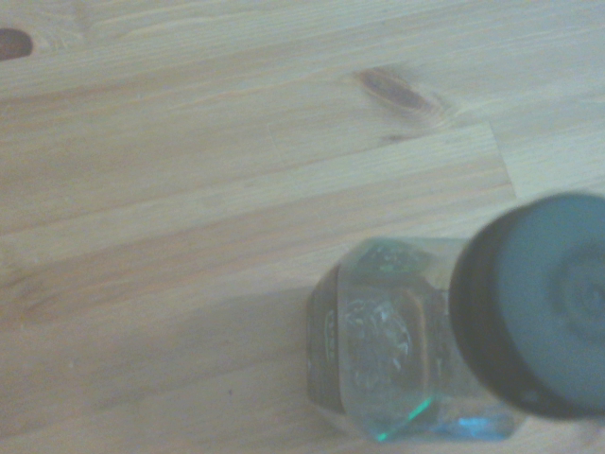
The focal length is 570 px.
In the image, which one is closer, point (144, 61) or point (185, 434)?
point (185, 434)

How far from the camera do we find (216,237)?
0.297m

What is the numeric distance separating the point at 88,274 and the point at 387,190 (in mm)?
161

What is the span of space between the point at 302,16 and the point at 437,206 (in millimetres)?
133

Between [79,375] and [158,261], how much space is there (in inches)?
2.57

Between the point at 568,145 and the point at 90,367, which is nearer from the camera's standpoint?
the point at 90,367

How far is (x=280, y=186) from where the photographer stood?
1.007 ft

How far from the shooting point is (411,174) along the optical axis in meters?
0.317

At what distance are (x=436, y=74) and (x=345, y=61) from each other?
53 mm

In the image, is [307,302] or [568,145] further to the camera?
[568,145]

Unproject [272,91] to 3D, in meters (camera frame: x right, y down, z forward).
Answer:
(-0.015, -0.079, 0.318)

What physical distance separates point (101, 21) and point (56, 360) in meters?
0.182

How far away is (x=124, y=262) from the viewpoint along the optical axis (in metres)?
0.289

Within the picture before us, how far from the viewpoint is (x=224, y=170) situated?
0.306 m

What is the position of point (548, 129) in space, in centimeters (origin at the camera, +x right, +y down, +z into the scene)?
(14.3, -6.0, 33.1)

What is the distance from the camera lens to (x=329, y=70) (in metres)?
0.325

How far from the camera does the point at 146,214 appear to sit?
0.296 meters

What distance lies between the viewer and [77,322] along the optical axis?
281 mm

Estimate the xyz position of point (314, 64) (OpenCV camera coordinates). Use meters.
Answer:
(0.008, -0.096, 0.325)

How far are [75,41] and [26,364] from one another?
0.561 feet

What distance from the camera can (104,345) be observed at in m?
0.280
